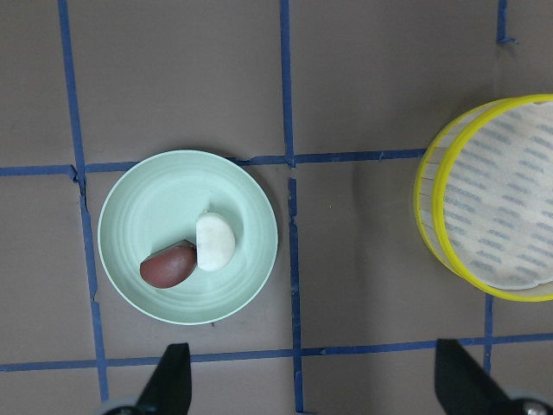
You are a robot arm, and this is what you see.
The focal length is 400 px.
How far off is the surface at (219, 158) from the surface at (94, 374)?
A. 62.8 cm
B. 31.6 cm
B
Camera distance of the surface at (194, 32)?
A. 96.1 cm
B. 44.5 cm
B
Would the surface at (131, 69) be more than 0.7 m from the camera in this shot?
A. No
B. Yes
A
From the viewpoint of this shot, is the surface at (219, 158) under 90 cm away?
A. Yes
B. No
A
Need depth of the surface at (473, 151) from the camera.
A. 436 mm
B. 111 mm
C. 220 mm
A
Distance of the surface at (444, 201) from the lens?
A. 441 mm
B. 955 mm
A
